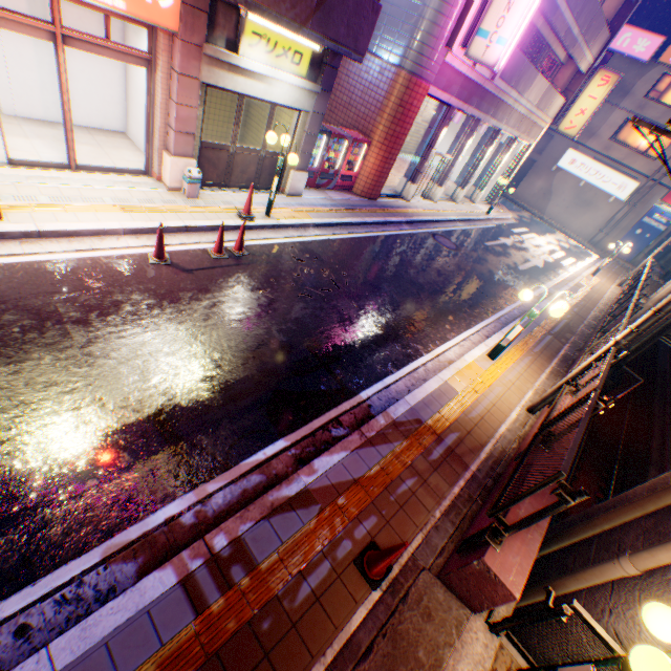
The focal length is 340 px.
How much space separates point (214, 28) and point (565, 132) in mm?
22452

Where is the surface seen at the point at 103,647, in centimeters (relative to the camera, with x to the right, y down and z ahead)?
(-202, 271, 292)

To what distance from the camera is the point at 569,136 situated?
2073 cm

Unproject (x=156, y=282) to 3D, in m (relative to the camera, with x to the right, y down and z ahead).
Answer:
(-3.52, -1.04, 6.61)

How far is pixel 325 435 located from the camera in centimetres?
554

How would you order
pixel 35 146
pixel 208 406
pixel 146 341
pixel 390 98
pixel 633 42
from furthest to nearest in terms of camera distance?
1. pixel 633 42
2. pixel 390 98
3. pixel 35 146
4. pixel 146 341
5. pixel 208 406

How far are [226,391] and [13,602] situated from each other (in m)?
3.07

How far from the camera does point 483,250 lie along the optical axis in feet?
55.0

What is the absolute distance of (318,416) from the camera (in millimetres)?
5773

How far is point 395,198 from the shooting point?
1653 cm

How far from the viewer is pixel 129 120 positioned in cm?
998

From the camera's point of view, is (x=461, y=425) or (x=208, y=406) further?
(x=461, y=425)

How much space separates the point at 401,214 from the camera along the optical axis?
1509cm

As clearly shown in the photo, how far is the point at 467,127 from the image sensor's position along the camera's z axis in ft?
55.1

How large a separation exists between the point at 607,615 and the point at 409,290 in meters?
8.06

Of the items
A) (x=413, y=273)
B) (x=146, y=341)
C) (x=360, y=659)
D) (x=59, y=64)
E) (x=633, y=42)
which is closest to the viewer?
(x=360, y=659)

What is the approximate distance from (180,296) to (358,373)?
12.6 feet

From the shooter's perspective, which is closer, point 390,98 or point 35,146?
point 35,146

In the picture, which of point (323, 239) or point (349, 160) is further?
point (349, 160)

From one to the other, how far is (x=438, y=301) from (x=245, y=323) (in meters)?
6.53

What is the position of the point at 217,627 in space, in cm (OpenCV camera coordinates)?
(-115, 285, 327)

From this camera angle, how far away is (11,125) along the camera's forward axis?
8.29 m

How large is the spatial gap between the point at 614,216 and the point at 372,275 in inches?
1154
